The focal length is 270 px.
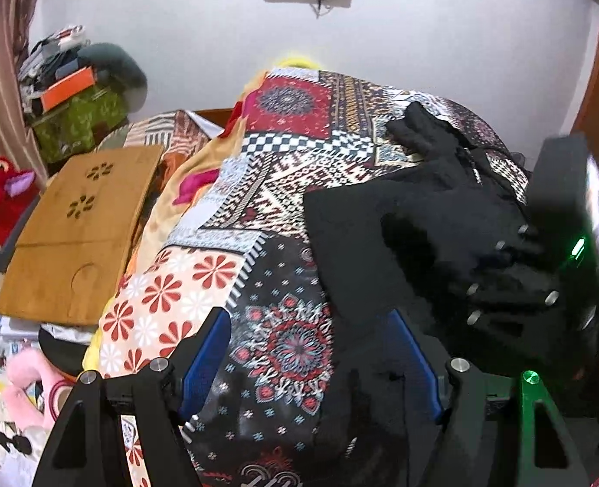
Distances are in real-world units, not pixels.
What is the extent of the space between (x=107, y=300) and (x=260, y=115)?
40.6cm

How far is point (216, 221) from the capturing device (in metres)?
0.319

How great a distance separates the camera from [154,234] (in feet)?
1.166

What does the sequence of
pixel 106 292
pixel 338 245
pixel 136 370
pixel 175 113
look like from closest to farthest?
pixel 136 370 → pixel 338 245 → pixel 106 292 → pixel 175 113

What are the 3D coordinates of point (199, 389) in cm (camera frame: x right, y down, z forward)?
(-3.4, 4.9, 7.6)

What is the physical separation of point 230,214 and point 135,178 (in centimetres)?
33.6

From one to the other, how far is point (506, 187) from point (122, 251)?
662 millimetres

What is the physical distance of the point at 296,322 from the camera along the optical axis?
0.216 meters

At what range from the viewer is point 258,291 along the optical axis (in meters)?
0.227

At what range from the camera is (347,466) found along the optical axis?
0.129 m

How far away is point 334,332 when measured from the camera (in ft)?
0.674

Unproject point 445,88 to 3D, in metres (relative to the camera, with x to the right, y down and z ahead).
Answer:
(0.830, -0.891, 1.168)

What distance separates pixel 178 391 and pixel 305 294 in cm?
17.5

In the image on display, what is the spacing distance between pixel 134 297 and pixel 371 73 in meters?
1.432

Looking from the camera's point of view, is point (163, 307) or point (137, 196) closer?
point (163, 307)

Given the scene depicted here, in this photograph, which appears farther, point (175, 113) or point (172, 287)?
point (175, 113)

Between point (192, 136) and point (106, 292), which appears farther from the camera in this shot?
point (192, 136)

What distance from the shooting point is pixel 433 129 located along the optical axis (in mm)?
411

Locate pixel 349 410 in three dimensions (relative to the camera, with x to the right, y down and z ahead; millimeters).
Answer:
(34, 118, 159)

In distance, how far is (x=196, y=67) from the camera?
109.2 centimetres

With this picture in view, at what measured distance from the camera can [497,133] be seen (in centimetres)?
133.7

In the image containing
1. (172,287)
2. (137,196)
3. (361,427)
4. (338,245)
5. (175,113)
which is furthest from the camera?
(175,113)

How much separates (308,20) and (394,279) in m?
1.307
